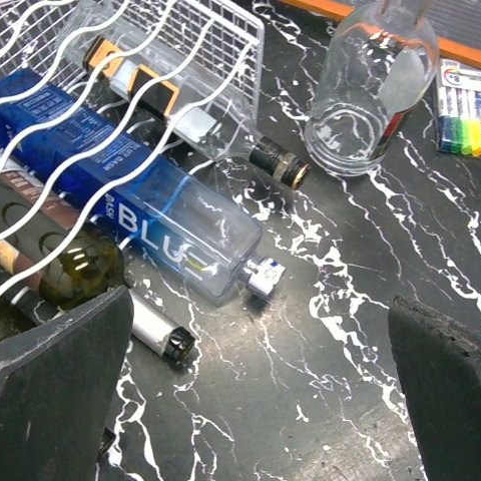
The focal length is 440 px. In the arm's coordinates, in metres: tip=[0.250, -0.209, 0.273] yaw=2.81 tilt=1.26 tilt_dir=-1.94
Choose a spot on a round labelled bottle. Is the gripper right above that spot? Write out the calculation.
Round labelled bottle: pixel (379, 69)
Spot straight below the gripper: (231, 371)
Offset right in the image ≈ 0.109 m
Offset up in the image ≈ 0.223 m
Image right, in the arm's axes = (cos(yaw), sin(yaw)) = (cos(2.81), sin(2.81)) = (-0.946, 0.326)
Image up, in the arm's axes = (-sin(yaw), cos(yaw)) = (-0.326, -0.946)
Move = offset right * image right + offset up * image up = 0.109 * (-0.946, 0.326) + 0.223 * (-0.326, -0.946) = (-0.176, -0.175) m
Target = tip + move = (0.250, -0.209) + (-0.176, -0.175) = (0.074, -0.384) m
Distance to move = sqrt((-0.176)^2 + (-0.175)^2) = 0.248 m
Lined up (within 0.02 m)? 0.248 >= 0.02, so no
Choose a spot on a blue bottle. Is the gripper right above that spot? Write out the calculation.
Blue bottle: pixel (192, 229)
Spot straight below the gripper: (231, 371)
Offset right in the image ≈ -0.036 m
Offset up in the image ≈ 0.106 m
Image right, in the arm's axes = (cos(yaw), sin(yaw)) = (cos(2.81), sin(2.81)) = (-0.946, 0.326)
Image up, in the arm's axes = (-sin(yaw), cos(yaw)) = (-0.326, -0.946)
Move = offset right * image right + offset up * image up = -0.036 * (-0.946, 0.326) + 0.106 * (-0.326, -0.946) = (-0.001, -0.112) m
Target = tip + move = (0.250, -0.209) + (-0.001, -0.112) = (0.249, -0.321) m
Distance to move = sqrt((-0.001)^2 + (-0.112)^2) = 0.112 m
Lined up (within 0.02 m)? 0.112 >= 0.02, so no
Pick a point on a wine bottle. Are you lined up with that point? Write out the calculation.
Wine bottle: pixel (216, 127)
Spot straight below the gripper: (231, 371)
Offset right in the image ≈ -0.021 m
Offset up in the image ≈ 0.216 m
Image right, in the arm's axes = (cos(yaw), sin(yaw)) = (cos(2.81), sin(2.81)) = (-0.946, 0.326)
Image up, in the arm's axes = (-sin(yaw), cos(yaw)) = (-0.326, -0.946)
Move = offset right * image right + offset up * image up = -0.021 * (-0.946, 0.326) + 0.216 * (-0.326, -0.946) = (-0.051, -0.211) m
Target = tip + move = (0.250, -0.209) + (-0.051, -0.211) = (0.199, -0.420) m
Distance to move = sqrt((-0.051)^2 + (-0.211)^2) = 0.217 m
Lined up (within 0.02 m)? 0.217 >= 0.02, so no
